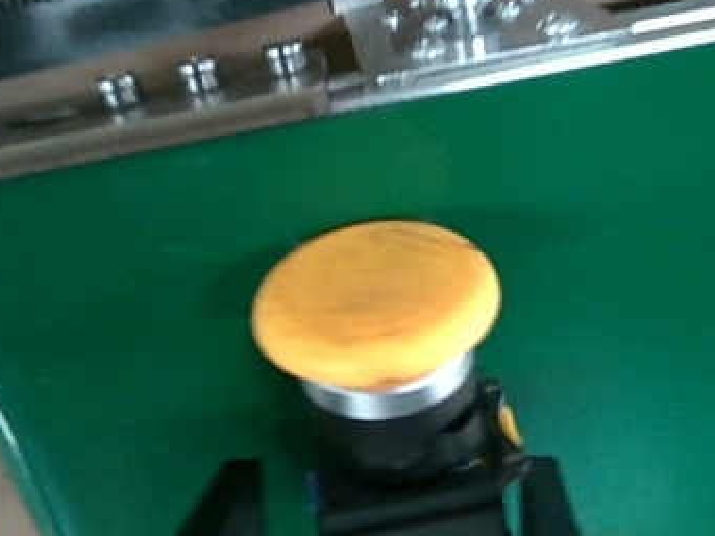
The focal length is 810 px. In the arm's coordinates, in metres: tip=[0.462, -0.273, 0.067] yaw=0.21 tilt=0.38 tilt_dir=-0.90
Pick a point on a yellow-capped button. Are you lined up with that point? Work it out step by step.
Yellow-capped button: pixel (376, 307)
Spot straight below the gripper: (391, 500)
Gap right in the image ≈ -0.001 m
Gap up in the image ≈ 0.052 m
Image right, in the arm's axes = (cos(yaw), sin(yaw)) = (cos(0.21), sin(0.21)) = (0.978, 0.208)
Image up, in the arm's axes = (-sin(yaw), cos(yaw)) = (-0.208, 0.978)
Move = gap right × image right + gap up × image up = -0.001 × (0.978, 0.208) + 0.052 × (-0.208, 0.978) = (-0.012, 0.051) m
New position = tip + move = (0.462, -0.273) + (-0.012, 0.051) = (0.450, -0.222) m
Distance to move = √((-0.012)² + 0.051²) = 0.052 m
Lined up (within 0.02 m)? 0.052 ≥ 0.02, so no
